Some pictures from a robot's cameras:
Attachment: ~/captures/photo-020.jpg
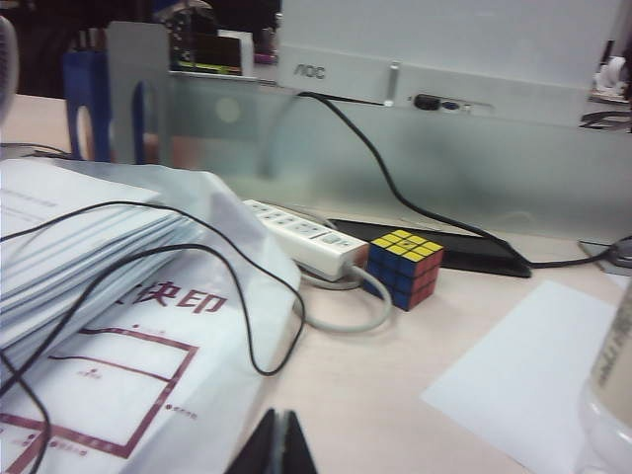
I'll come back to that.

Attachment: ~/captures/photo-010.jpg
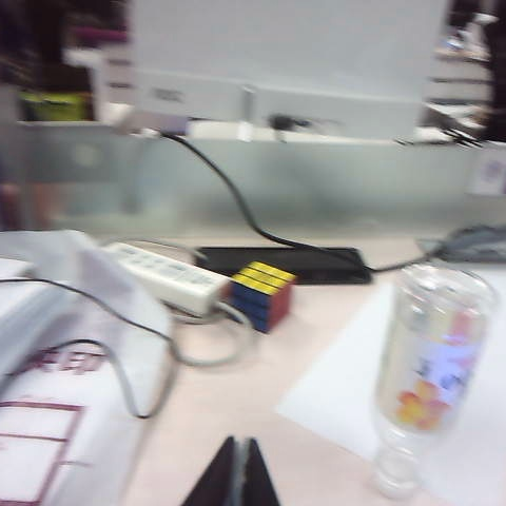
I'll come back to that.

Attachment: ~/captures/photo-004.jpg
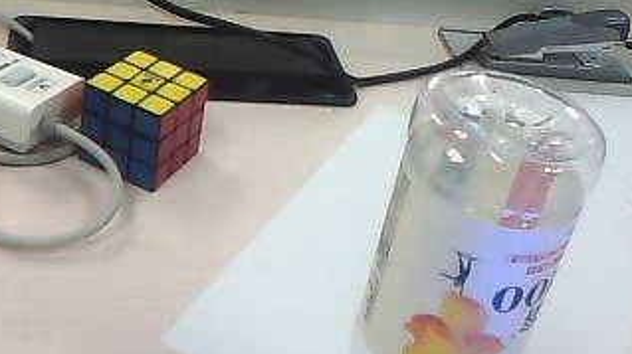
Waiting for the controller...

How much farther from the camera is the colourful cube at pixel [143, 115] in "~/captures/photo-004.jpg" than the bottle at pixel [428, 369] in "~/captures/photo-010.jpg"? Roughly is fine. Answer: 22 cm.
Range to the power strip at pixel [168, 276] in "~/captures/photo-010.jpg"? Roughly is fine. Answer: Around 59 cm.
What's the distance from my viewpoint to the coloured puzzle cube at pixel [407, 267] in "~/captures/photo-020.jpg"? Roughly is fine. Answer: Around 44 cm.
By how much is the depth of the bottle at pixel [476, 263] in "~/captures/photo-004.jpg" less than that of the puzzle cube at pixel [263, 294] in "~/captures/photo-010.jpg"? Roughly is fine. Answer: 24 cm.
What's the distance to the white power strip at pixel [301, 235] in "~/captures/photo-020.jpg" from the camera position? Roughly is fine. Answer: Around 50 cm.
